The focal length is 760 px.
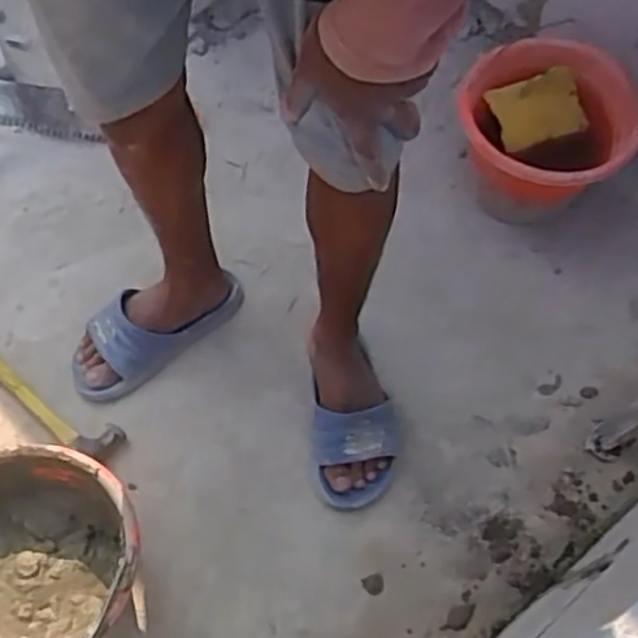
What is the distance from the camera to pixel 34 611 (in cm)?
83.0

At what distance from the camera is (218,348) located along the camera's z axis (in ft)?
3.499

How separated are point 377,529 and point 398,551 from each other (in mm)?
38

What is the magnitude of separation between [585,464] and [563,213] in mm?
372

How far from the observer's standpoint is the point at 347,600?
902 millimetres

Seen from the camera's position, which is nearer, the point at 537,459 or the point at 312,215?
the point at 312,215

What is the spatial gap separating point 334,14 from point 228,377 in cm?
59.5

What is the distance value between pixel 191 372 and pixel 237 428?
0.364 feet

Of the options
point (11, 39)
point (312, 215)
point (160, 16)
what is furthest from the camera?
point (11, 39)

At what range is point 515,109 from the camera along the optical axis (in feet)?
3.581

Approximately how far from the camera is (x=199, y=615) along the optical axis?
88.3 centimetres

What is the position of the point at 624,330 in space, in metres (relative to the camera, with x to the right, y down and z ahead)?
(0.425, 0.023, 1.092)

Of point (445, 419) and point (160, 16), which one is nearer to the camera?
point (160, 16)

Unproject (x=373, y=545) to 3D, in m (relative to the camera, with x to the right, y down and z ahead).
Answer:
(0.068, 0.288, 0.934)

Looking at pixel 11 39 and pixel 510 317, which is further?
pixel 11 39

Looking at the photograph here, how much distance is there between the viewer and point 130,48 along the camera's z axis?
0.629m

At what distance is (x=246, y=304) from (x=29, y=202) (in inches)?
14.56

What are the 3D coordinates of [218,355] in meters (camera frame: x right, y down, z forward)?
(-0.141, 0.055, 1.060)

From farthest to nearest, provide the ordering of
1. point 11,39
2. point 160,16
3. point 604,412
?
1. point 11,39
2. point 604,412
3. point 160,16

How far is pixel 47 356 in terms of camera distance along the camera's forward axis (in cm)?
104.7

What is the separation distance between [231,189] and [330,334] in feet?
1.144

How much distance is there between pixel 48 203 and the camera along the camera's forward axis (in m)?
1.155

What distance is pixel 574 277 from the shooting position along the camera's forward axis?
1.116 meters
